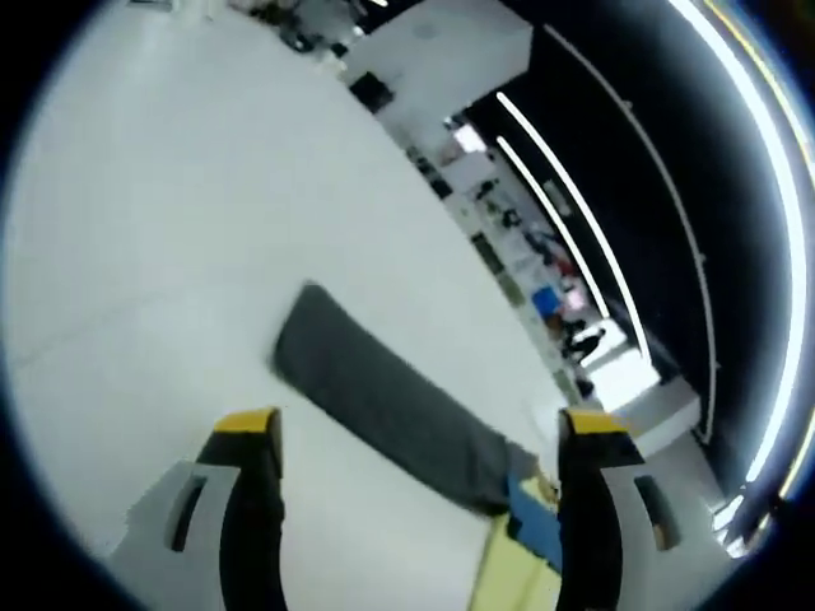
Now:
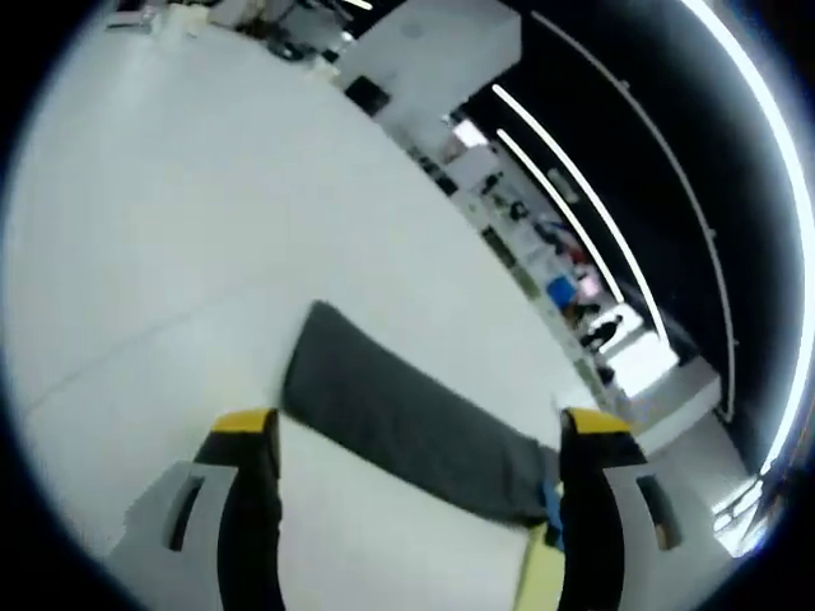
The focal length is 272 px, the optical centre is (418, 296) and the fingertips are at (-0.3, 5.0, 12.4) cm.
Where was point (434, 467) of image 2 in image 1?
[402, 442]
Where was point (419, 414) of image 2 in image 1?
[393, 394]
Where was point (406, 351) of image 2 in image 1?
[389, 339]
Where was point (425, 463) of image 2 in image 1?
[395, 439]
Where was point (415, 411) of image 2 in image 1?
[390, 391]
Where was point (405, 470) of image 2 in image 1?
[376, 440]
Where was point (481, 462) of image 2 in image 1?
[446, 446]
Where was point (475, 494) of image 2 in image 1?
[439, 474]
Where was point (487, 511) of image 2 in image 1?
[450, 492]
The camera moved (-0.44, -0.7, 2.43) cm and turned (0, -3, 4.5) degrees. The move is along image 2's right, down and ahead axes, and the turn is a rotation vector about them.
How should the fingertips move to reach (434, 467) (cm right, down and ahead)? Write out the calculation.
Same point in image 1: (402, 442)
Lens distortion: too large to triangulate
Depth ≈ 16.3 cm
Right of the camera ≈ 1.2 cm
Down from the camera ≈ 12.0 cm
Offset = (right, down, depth) − fingertips = (1.2, 12.0, 16.3) − (-0.3, 5.0, 12.4) = (1.5, 7.0, 3.9) cm
Is that point where the fingertips would close? no
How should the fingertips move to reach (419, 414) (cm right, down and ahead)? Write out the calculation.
Same point in image 1: (393, 394)
Lens distortion: too large to triangulate
Depth ≈ 18.9 cm
Right of the camera ≈ 0.1 cm
Down from the camera ≈ 8.8 cm
Offset = (right, down, depth) − fingertips = (0.1, 8.8, 18.9) − (-0.3, 5.0, 12.4) = (0.4, 3.8, 6.5) cm
Is that point where the fingertips would close? no
